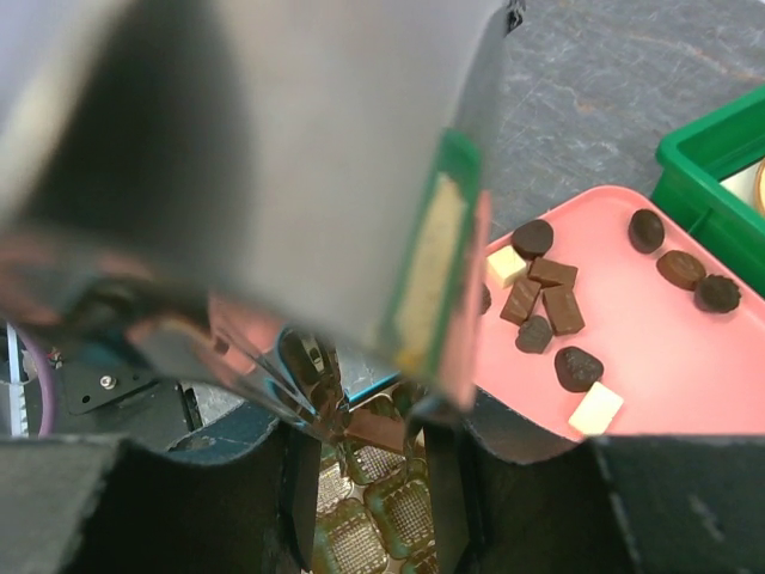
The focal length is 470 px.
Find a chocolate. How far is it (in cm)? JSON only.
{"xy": [678, 268], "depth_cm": 35.2}
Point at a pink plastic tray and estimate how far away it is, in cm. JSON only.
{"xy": [684, 365], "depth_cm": 32.8}
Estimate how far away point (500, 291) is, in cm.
36.9
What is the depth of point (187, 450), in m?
0.070
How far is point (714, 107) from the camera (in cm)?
44.8
